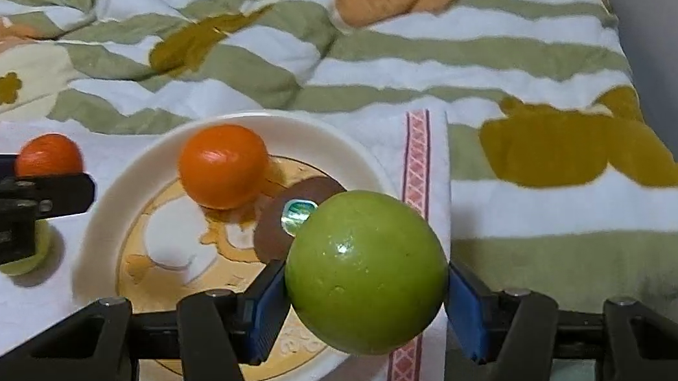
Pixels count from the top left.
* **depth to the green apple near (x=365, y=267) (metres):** 0.12
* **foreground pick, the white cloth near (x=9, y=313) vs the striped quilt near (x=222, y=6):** white cloth
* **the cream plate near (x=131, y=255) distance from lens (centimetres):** 29
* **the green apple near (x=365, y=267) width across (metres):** 0.04
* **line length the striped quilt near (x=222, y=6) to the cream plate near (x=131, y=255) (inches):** 26
